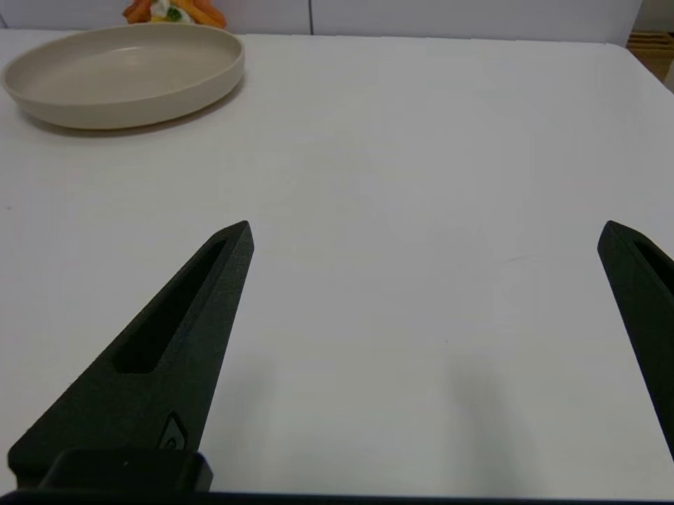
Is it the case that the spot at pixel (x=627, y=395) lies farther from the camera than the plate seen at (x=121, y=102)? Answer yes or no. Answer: no
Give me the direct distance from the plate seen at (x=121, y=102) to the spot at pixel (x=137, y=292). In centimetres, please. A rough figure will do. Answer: 19 cm
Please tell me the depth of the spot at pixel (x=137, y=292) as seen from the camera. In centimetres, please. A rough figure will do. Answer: 24 cm
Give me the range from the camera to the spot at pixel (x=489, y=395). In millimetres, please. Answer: 182 mm
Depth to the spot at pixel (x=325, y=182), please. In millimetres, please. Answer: 322 mm
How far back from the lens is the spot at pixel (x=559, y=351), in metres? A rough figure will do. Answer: 0.20 m
